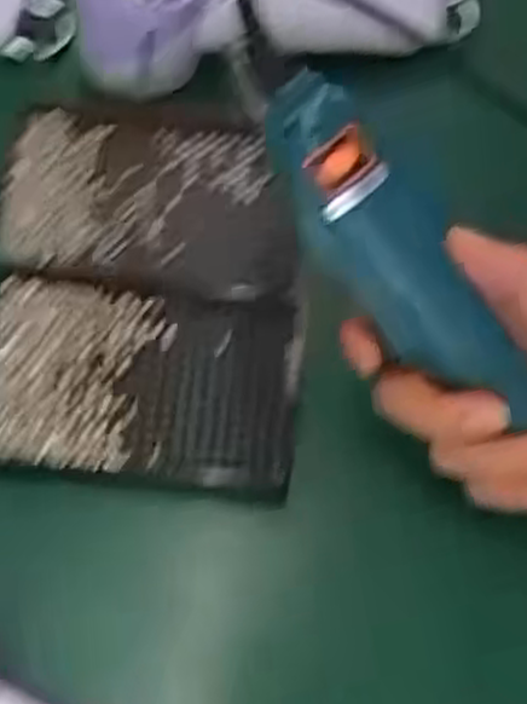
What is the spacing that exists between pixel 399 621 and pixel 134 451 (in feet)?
0.678

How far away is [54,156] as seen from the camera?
0.453 meters

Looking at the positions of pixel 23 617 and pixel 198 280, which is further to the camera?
pixel 23 617

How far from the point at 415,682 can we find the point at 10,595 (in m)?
0.501

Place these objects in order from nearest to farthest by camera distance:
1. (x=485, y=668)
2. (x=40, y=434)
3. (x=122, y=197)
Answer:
1. (x=40, y=434)
2. (x=122, y=197)
3. (x=485, y=668)

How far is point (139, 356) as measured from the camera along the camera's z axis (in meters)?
0.417

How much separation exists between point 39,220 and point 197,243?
74 mm

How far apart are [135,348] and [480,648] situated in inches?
10.12

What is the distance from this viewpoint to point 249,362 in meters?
0.410

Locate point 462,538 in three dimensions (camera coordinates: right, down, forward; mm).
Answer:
(108, 102, 514)

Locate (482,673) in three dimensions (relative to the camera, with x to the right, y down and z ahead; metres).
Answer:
(0.120, 0.175, 0.510)

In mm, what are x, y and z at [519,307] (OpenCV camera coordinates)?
(93, -16, 351)

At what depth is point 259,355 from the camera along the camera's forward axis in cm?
41.1

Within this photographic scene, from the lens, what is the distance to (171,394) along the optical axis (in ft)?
1.346

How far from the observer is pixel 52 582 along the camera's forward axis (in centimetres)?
89.9

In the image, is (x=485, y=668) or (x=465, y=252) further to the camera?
(x=485, y=668)

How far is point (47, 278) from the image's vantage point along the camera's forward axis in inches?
16.68

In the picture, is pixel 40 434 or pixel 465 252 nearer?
pixel 465 252

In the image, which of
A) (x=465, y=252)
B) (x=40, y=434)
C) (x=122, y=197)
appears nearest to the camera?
(x=465, y=252)

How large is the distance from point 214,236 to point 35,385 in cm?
10.7

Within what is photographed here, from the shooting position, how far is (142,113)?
1.552 feet

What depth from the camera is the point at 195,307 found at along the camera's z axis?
0.424 m
